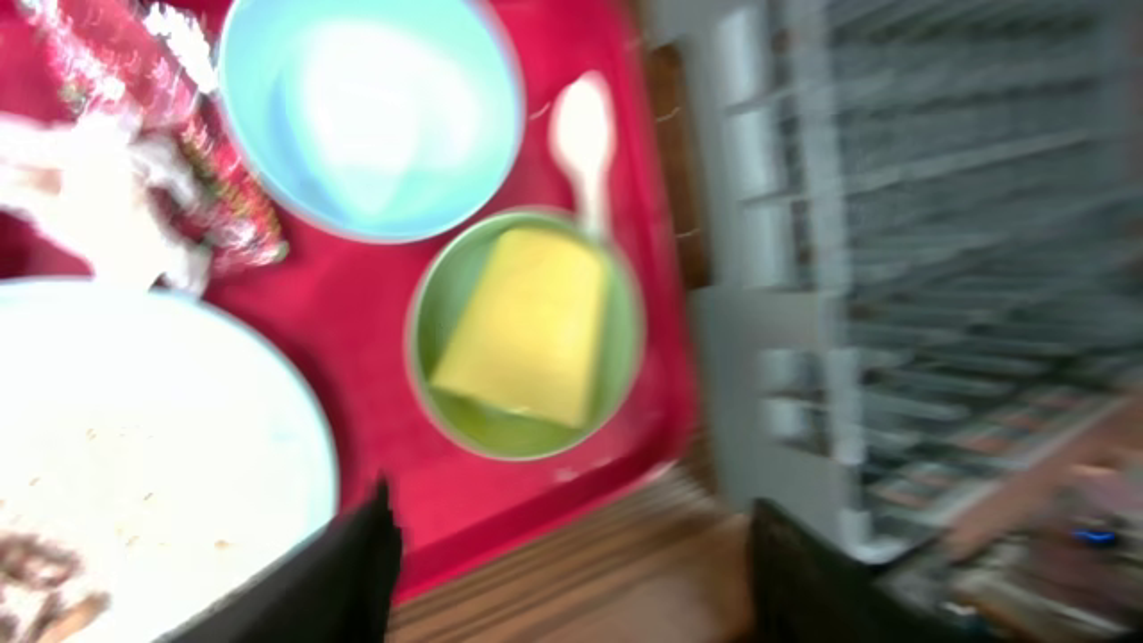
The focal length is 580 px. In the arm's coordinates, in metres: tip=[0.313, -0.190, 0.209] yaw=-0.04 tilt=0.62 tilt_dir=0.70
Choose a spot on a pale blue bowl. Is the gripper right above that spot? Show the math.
Pale blue bowl: at (431, 143)
Going straight down, the gripper lands at: (363, 368)
Error right in the image ≈ 0.030 m
Error up in the image ≈ 0.110 m
Image right, in the arm's axes = (cos(yaw), sin(yaw)) = (cos(-0.04), sin(-0.04)) = (0.999, -0.040)
Image up, in the arm's axes = (-sin(yaw), cos(yaw)) = (0.040, 0.999)
Move = error right × image right + error up × image up = 0.030 × (0.999, -0.040) + 0.110 × (0.040, 0.999) = (0.034, 0.109) m
Target = tip + move = (0.313, -0.190) + (0.034, 0.109) = (0.347, -0.081) m
Length of the move = √(0.034² + 0.109²) = 0.114 m
Lined up (within 0.02 m)? 0.114 ≥ 0.02, so no
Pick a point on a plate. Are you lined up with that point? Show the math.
Plate: at (168, 445)
Going straight down, the gripper lands at: (363, 368)
Error right in the image ≈ -0.081 m
Error up in the image ≈ -0.029 m
Image right, in the arm's axes = (cos(yaw), sin(yaw)) = (cos(-0.04), sin(-0.04)) = (0.999, -0.040)
Image up, in the arm's axes = (-sin(yaw), cos(yaw)) = (0.040, 0.999)
Move = error right × image right + error up × image up = -0.081 × (0.999, -0.040) + (-0.029) × (0.040, 0.999) = (-0.082, -0.026) m
Target = tip + move = (0.313, -0.190) + (-0.082, -0.026) = (0.231, -0.216) m
Length of the move = √((-0.082)² + (-0.026)²) = 0.086 m
Lined up (within 0.02 m)? 0.086 ≥ 0.02, so no
